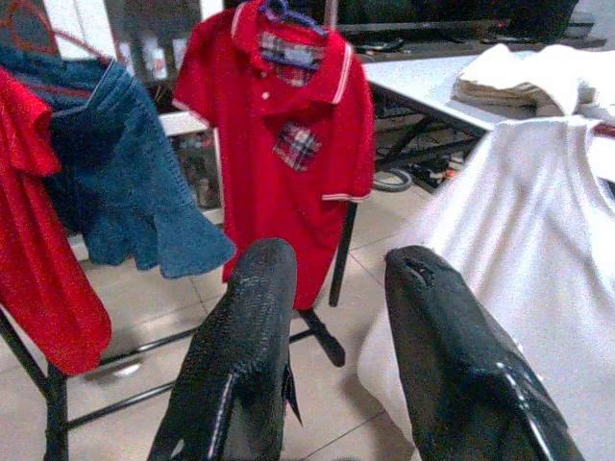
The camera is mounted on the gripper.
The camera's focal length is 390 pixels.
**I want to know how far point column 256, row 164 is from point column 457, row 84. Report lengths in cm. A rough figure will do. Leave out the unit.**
39

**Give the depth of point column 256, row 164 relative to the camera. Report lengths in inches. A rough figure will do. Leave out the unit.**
31

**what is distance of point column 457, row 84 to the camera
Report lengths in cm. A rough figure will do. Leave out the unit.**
65

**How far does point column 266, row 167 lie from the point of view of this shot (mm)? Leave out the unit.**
783

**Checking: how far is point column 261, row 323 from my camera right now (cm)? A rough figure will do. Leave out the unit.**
7

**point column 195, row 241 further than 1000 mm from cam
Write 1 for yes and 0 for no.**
0

